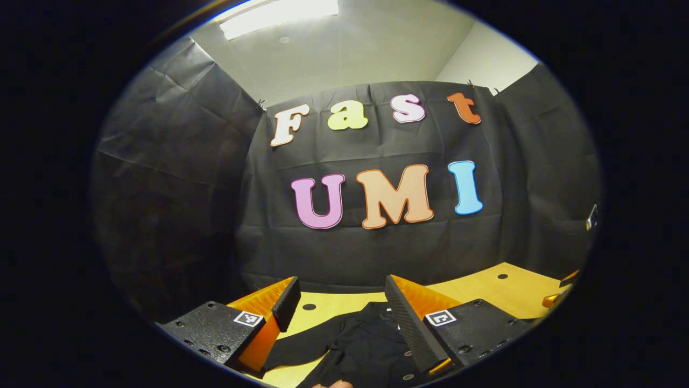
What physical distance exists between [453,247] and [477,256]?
0.524ft

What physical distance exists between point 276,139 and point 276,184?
0.347m

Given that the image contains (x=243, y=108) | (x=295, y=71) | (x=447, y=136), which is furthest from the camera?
(x=295, y=71)

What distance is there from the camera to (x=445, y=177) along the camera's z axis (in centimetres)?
68.4

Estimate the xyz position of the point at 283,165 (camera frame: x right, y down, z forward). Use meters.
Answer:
(-0.351, -0.202, 0.938)

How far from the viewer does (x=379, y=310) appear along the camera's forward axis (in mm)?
447

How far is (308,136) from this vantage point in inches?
36.33

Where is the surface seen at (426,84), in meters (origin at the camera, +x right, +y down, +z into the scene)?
(0.508, -0.789, 0.748)

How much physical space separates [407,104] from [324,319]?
117.7 cm

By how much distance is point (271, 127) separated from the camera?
3.392ft

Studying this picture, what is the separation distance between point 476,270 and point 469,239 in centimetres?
20.2

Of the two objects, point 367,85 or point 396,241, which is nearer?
point 396,241

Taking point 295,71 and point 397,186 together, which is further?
point 295,71

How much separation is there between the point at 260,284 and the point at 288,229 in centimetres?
44.0

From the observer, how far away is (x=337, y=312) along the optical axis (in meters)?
0.472

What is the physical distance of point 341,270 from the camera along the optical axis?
2.489 ft

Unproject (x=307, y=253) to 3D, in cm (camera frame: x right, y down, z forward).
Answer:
(-18.5, 32.9, 80.6)

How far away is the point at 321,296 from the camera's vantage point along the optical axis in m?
0.605

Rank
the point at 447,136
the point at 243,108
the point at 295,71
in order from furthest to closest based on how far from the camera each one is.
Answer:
the point at 295,71, the point at 243,108, the point at 447,136

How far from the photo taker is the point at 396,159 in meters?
0.751

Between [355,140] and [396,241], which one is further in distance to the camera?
[355,140]

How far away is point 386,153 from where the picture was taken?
769mm

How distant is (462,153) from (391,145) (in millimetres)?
367
